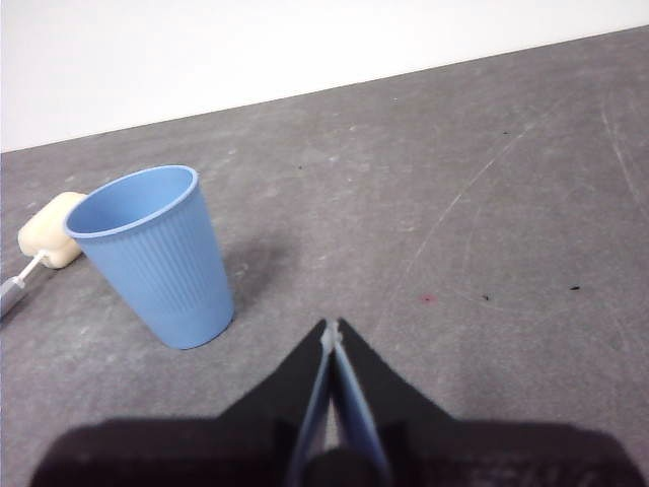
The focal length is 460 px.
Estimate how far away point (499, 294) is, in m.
0.286
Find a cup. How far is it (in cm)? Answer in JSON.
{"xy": [156, 255], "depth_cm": 26.7}
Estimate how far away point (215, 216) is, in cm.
46.5
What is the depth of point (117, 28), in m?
0.716
